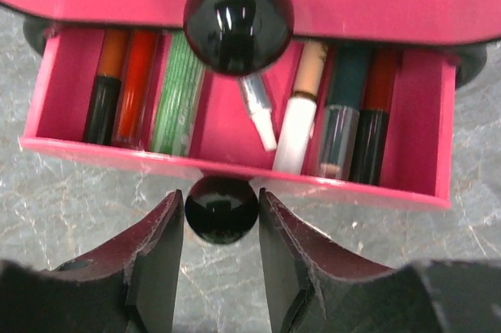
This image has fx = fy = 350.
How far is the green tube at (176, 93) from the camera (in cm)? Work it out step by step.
Physical size: about 1.8 cm
Endpoints: (161, 90), (199, 98)
Size in the image = sqrt((199 - 161)^2 + (98 - 90)^2) = 39 px
Depth = focal length * physical size / size in the image = 350 * 1.8 / 39 = 16.2 cm
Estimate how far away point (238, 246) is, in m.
0.23
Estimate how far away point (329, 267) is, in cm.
7.1
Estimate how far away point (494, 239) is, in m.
0.23
